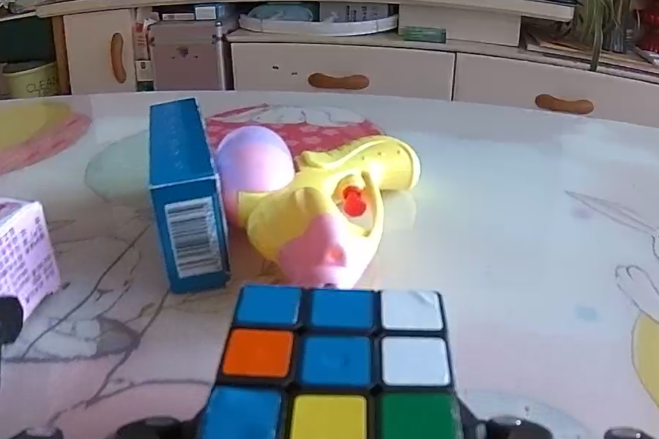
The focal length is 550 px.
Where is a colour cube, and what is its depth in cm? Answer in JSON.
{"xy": [329, 432], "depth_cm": 8.7}
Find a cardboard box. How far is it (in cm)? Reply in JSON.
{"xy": [183, 177], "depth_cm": 18.8}
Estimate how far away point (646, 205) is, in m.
0.271
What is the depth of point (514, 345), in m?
0.185
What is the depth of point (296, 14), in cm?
121.1
